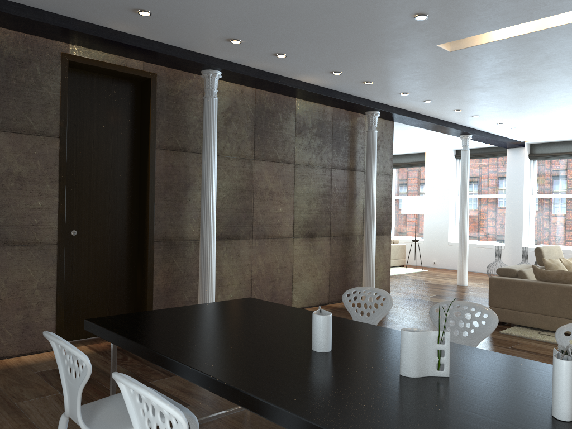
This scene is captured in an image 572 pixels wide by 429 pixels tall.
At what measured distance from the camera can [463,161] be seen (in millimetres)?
9517

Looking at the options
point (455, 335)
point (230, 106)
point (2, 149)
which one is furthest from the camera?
point (230, 106)

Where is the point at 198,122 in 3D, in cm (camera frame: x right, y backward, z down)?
(-101, -570, -106)

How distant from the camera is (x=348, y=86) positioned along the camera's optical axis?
254 inches

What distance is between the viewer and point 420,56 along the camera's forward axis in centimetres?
513

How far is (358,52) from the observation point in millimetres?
5051

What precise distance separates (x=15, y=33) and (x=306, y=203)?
3964mm

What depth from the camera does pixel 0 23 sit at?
419 centimetres

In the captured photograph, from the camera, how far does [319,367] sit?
2002mm

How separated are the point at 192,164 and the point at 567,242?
8.78 metres

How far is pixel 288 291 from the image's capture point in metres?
6.72

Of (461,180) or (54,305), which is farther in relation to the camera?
(461,180)

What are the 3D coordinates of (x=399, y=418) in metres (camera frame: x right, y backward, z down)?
(0.35, -1.52, 0.62)

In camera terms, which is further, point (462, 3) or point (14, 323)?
point (14, 323)

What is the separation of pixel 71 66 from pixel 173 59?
0.99 metres

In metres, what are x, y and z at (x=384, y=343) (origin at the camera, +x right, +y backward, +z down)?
(0.47, -2.39, 0.62)

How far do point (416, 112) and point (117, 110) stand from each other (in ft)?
15.7

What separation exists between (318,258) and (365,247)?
33.7 inches

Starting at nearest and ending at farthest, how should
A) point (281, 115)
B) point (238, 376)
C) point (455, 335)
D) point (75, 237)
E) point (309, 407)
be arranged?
point (309, 407), point (238, 376), point (455, 335), point (75, 237), point (281, 115)

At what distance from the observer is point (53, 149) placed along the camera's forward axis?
4.62m

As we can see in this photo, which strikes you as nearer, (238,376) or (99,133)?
(238,376)

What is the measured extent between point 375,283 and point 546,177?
18.4 ft

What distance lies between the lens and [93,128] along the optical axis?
201 inches
